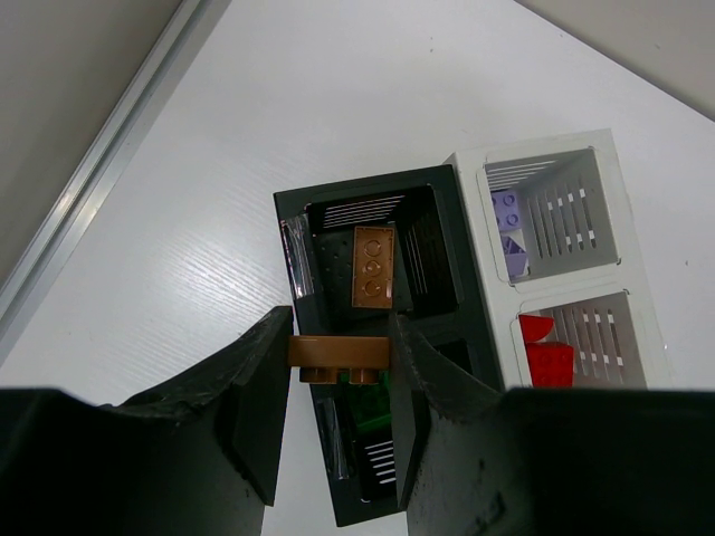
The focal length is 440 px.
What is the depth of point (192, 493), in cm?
6.3
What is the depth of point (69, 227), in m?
0.361
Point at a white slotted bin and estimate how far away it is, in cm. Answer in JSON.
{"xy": [584, 281], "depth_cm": 26.6}
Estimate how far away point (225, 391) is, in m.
0.078
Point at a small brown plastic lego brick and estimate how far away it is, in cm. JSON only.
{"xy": [373, 254], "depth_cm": 34.6}
